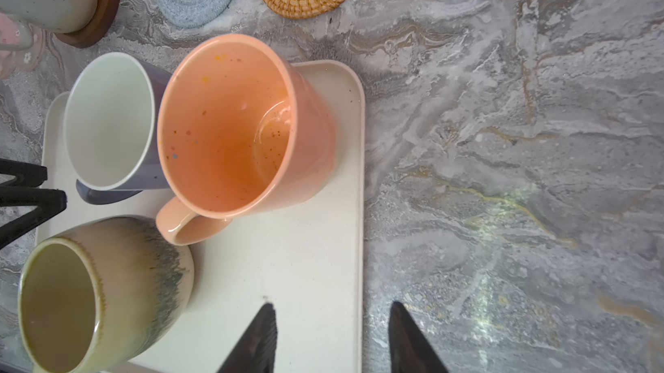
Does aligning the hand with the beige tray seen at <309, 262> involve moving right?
No.
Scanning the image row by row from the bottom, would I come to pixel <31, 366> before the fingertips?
Yes.
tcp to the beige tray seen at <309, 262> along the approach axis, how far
10.2 cm.
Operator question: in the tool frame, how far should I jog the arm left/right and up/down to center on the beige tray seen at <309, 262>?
1.5 cm to the left; 7.9 cm down.
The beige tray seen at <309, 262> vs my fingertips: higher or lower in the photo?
Higher.
